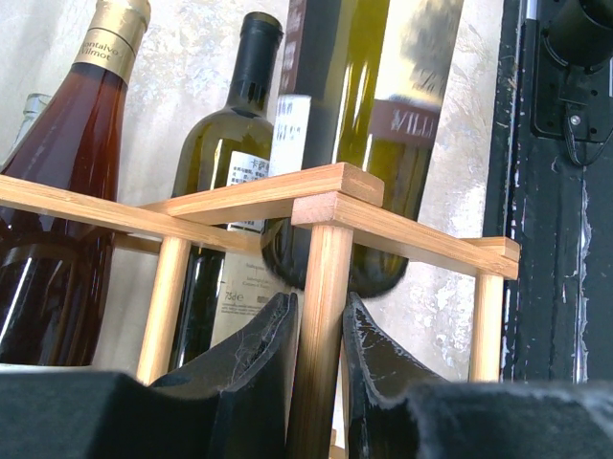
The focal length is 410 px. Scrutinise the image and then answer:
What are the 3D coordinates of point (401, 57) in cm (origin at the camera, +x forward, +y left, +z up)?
(14.8, -3.5, 6.3)

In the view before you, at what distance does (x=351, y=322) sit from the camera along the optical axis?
109mm

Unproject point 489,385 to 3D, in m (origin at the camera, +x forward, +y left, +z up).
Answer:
(0.032, -0.015, -0.013)

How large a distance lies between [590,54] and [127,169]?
0.431 m

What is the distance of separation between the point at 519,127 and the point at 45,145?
1.222ft

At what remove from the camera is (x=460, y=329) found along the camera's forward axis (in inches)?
13.24

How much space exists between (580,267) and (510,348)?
0.314 feet

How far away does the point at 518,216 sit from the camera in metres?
0.353

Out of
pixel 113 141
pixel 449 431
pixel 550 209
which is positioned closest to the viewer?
pixel 449 431

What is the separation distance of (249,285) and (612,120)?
368mm

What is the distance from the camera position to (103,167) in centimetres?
23.7

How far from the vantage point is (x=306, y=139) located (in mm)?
155

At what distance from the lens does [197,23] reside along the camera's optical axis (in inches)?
16.58

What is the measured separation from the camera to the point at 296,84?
0.154 metres

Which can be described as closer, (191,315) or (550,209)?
(191,315)

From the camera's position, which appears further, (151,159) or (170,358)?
(151,159)

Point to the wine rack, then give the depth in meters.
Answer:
(244, 198), 0.154 meters

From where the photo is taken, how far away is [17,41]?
0.425 m
